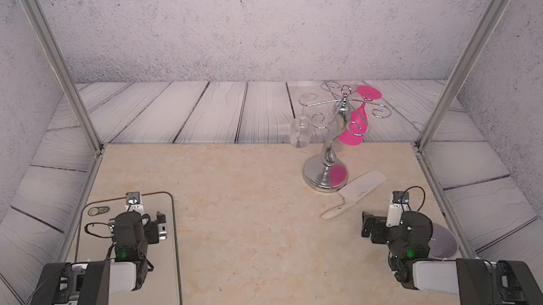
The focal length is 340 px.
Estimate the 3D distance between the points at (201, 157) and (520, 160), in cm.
90.2
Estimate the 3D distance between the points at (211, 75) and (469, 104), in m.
0.783
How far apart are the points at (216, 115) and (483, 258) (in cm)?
91.1
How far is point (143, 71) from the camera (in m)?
1.057
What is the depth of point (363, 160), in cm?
119.5
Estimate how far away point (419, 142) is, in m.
1.254
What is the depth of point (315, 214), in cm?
104.6
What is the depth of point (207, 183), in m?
1.122
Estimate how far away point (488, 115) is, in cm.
94.7
